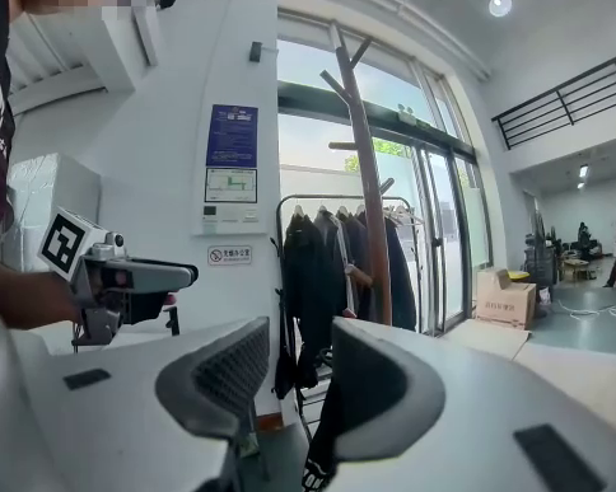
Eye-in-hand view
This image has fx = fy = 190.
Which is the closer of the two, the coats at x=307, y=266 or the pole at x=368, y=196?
pole

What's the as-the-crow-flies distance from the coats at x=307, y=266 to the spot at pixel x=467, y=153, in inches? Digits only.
137.4

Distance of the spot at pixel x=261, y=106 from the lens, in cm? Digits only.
106.5

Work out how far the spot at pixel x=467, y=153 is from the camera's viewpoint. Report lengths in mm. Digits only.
2463

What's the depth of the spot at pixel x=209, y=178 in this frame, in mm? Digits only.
957

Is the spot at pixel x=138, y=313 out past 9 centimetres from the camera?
Yes.

